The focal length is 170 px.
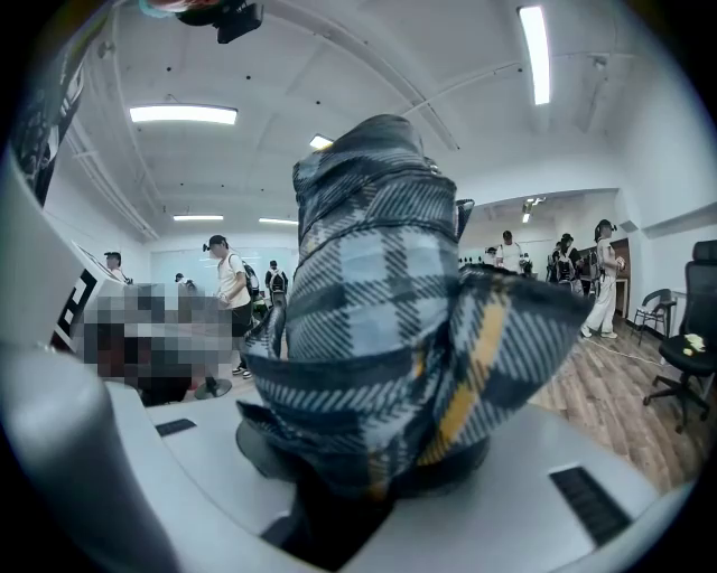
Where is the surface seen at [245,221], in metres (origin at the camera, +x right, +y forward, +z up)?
(-3.955, 4.959, 2.354)

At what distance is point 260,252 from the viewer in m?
5.283

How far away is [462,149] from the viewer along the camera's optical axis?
264.2 centimetres

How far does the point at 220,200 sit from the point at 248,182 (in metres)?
1.374

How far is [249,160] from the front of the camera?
9.812ft

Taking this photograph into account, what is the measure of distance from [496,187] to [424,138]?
1.729 meters

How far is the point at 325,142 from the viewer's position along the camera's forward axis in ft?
6.353

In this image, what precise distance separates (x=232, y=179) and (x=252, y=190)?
754mm

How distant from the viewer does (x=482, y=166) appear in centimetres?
246.7

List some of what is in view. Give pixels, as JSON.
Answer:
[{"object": "umbrella", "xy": [381, 315]}]

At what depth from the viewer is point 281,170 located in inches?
141.53

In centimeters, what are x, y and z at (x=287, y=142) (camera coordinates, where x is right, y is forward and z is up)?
(-154.0, 273.5, 308.5)

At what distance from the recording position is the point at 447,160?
2.932 m

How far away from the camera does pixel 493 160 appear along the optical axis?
2277 mm
